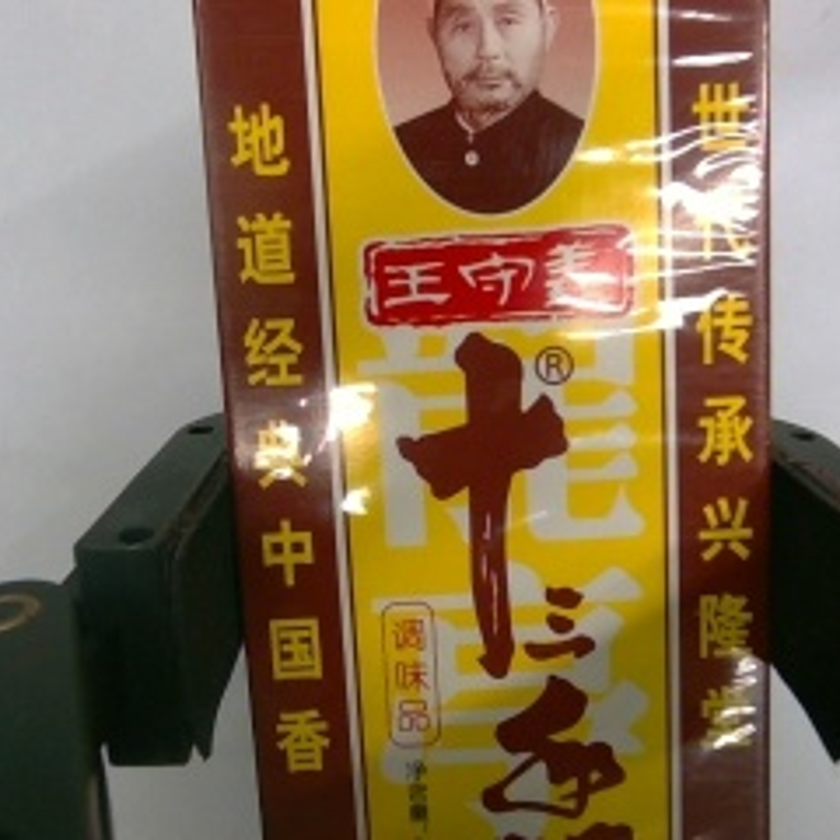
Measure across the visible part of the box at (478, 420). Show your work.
Physical size ≈ 5.3 cm
Endpoints: (229, 420), (768, 420)
Size in pixels = 768 − 229 = 539 px
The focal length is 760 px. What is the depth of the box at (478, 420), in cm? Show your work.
Depth = focal length × physical size / size in pixels = 760 × 5.3 / 539 = 7.5 cm
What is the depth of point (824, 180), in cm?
15.9
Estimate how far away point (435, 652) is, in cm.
7.6
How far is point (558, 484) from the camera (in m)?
0.07
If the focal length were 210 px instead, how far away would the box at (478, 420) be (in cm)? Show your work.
Depth = focal length × physical size / size in pixels = 210 × 5.3 / 539 = 2.1 cm
